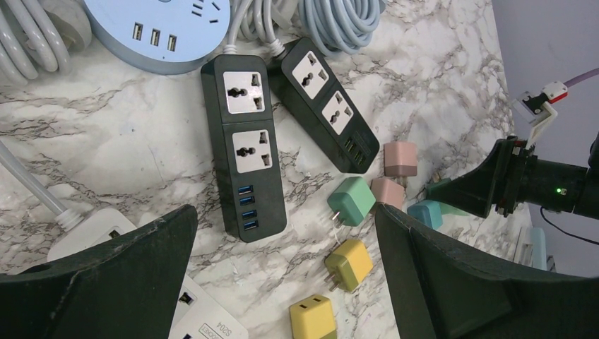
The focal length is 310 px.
**Find the depth of the black strips at pixel [243, 148]. Answer in cm. A rough figure will do. Digits only.**
26

**Left or right: which way must the jaws travel to line up with the black strips at pixel [243, 148]?**
left

